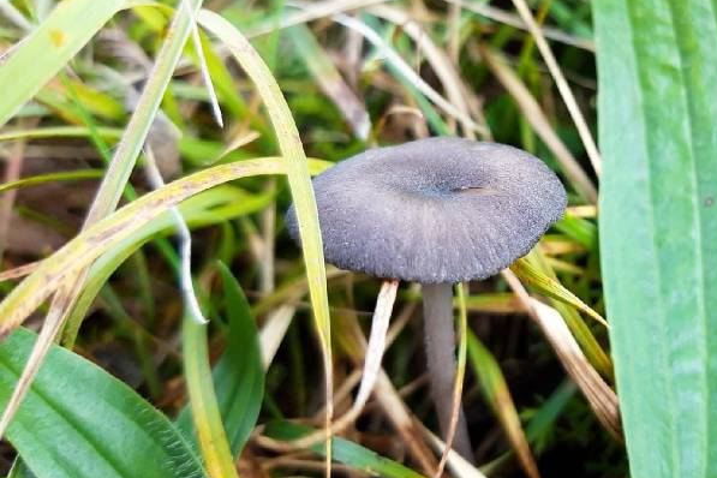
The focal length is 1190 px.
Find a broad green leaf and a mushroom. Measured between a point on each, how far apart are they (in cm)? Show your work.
Broad green leaf: at (234, 369), depth ≈ 13.2 cm
Mushroom: at (436, 228), depth ≈ 11.3 cm
Difference across the image ≈ 2.8 cm
Depth difference = 13.2 − 11.3 = 1.9 cm
Straight-line distance = √(difference across the image² + depth difference²) = √(2.8² + 1.9²) = 3.4 cm
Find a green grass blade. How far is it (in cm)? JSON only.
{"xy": [214, 432], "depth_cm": 12.2}
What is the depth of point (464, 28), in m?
0.17
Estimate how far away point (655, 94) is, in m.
0.12
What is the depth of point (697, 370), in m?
0.11
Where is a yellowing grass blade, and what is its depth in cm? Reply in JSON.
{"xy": [296, 187], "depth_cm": 11.5}
